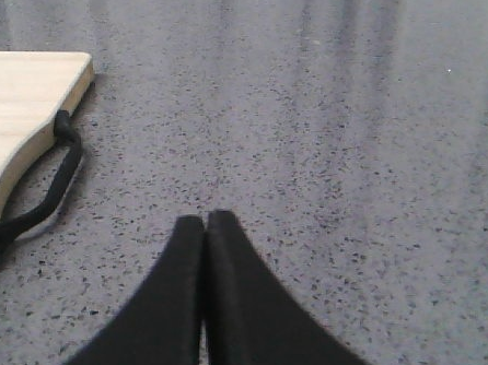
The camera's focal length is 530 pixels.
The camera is 15.7 cm above the countertop.
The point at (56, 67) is 1.8 cm above the countertop.
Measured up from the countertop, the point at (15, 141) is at 1.8 cm.
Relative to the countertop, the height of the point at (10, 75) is 1.8 cm.
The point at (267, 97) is 0.0 cm above the countertop.
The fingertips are 7.5 cm off the countertop.
